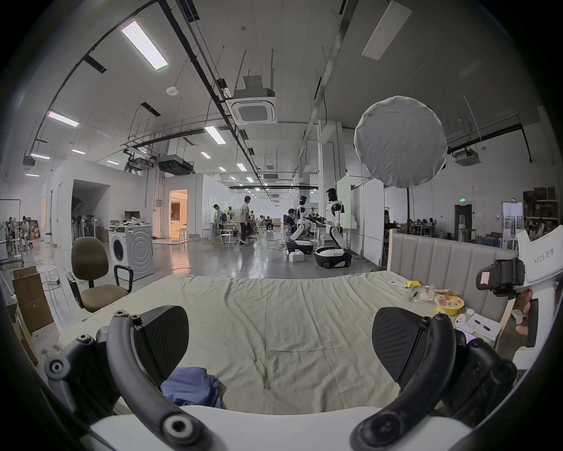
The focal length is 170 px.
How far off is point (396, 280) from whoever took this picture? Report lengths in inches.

41 in.

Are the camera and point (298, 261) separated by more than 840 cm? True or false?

False.

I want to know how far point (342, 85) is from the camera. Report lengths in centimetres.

365 cm.

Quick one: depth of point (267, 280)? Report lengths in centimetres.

123 cm.

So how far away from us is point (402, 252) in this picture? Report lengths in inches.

44 in.

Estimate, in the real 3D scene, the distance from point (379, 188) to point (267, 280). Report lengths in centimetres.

274 cm.

